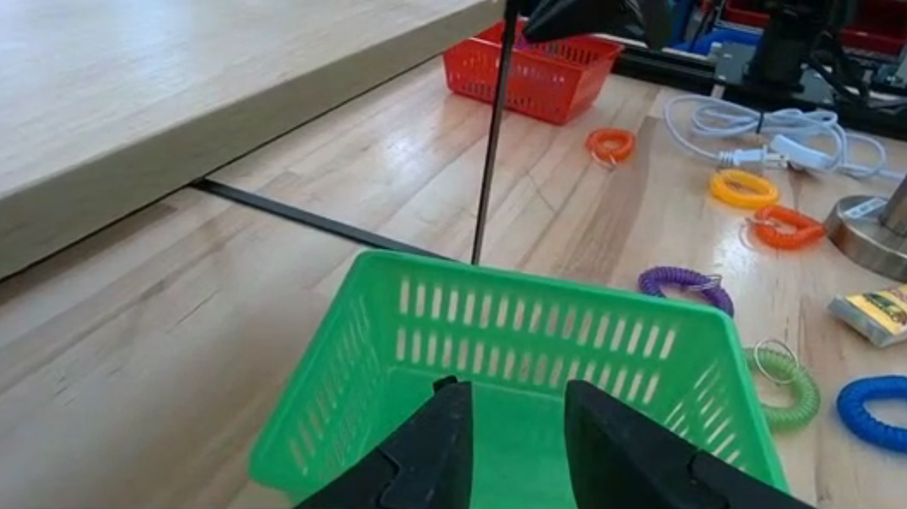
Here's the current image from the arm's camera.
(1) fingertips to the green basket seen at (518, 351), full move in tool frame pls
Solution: 0.4 inches right, then 1.8 inches down, then 5.1 inches forward.
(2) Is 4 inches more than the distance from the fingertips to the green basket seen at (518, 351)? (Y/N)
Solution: N.
